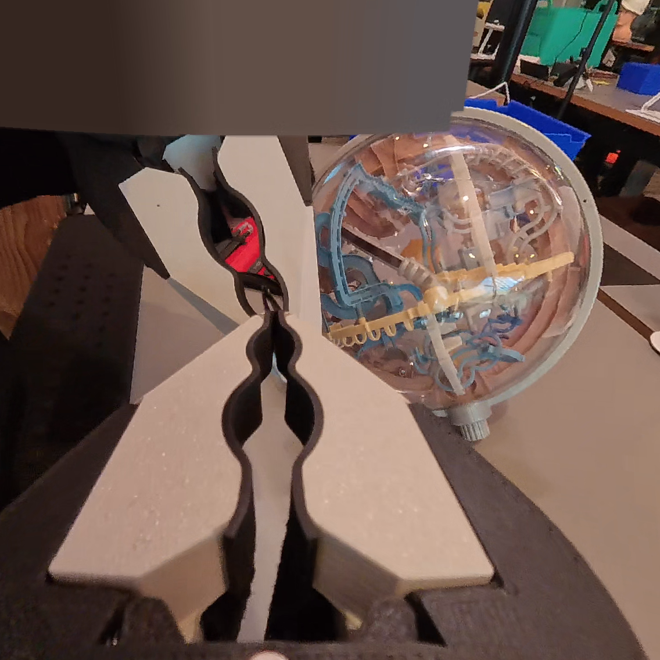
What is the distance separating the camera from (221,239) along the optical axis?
0.225 meters

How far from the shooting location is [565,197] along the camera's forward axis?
1.017 ft

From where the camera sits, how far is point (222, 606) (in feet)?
0.768

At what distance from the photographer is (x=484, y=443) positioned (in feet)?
1.193

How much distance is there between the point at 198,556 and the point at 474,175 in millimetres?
299

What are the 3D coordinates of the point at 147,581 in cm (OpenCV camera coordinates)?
(-2.5, 3.4, 5.8)

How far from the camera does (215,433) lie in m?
0.084

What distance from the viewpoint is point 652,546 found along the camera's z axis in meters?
0.313

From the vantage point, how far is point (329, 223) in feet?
1.013

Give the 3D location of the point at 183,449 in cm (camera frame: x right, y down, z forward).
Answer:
(-2.6, 2.1, 7.9)

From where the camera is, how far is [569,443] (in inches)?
14.86

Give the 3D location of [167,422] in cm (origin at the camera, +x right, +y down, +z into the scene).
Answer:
(-3.1, 1.8, 8.5)

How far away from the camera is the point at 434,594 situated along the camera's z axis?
0.062 m
